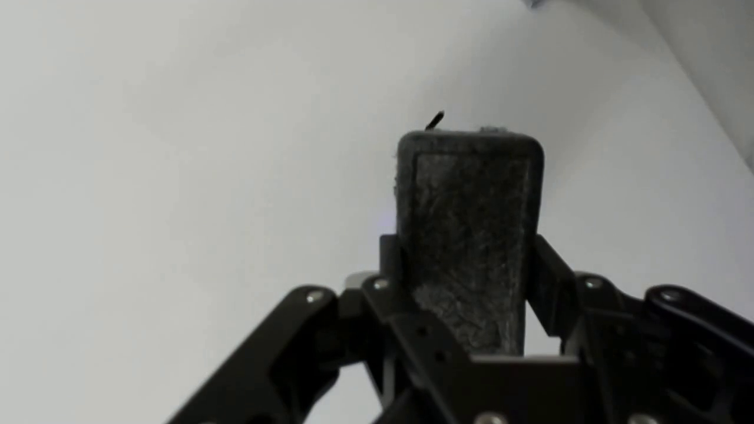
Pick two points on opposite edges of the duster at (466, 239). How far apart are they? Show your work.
Actual size ≈ 4.6 cm
Edge pixels: (397, 233), (529, 245)
Size in the image = √((529 − 397)² + (245 − 233)²) = 133 px
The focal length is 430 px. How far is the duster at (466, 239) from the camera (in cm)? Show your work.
Distance = focal length × actual size ÷ size in the image = 430 × 4.6 ÷ 133 = 14.9 cm
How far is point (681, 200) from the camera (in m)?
0.376
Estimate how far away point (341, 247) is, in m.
0.311
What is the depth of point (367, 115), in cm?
32.0
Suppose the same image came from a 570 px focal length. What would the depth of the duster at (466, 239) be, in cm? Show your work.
Distance = focal length × actual size ÷ size in the image = 570 × 4.6 ÷ 133 = 19.7 cm
